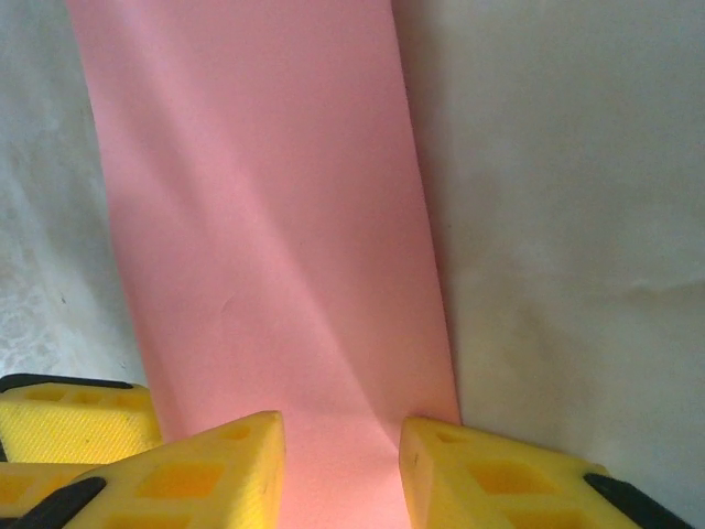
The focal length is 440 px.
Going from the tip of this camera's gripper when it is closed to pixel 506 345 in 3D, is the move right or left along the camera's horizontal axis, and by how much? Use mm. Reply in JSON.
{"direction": "right", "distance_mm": 25}

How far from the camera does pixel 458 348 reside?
0.259ft

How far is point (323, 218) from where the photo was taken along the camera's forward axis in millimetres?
89

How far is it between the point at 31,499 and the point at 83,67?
12.0cm

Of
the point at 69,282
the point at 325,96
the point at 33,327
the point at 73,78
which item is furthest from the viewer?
the point at 33,327

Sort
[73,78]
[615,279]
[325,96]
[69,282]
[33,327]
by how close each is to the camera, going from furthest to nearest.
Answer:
[33,327], [69,282], [73,78], [325,96], [615,279]

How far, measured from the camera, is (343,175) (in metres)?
0.083

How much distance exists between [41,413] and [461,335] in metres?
0.123

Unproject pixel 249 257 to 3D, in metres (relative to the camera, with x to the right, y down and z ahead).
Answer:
(-0.025, -0.003, 0.105)

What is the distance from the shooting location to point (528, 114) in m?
0.061

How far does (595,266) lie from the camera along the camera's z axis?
61mm

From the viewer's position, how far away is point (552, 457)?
70 mm

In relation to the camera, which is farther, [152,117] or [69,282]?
[69,282]

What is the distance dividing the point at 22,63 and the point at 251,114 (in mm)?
134

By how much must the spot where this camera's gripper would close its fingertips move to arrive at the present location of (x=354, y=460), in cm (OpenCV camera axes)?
(0.0, 1.0, 0.9)

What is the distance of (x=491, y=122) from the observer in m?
0.065

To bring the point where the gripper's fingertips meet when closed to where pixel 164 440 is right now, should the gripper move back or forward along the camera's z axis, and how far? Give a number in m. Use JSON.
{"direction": "forward", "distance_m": 0.044}

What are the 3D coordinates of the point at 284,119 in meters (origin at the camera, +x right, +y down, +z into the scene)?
(-0.014, -0.030, 0.088)

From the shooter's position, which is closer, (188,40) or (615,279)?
(615,279)

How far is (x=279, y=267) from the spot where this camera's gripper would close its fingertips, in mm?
40

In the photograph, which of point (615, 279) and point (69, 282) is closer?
point (615, 279)

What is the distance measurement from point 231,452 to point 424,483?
3.5cm

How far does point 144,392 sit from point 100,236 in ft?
0.201

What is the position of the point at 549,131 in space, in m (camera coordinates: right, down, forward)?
(0.027, -0.019, 0.060)

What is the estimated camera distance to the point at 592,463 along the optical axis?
6.8 centimetres

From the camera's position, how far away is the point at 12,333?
29.6cm
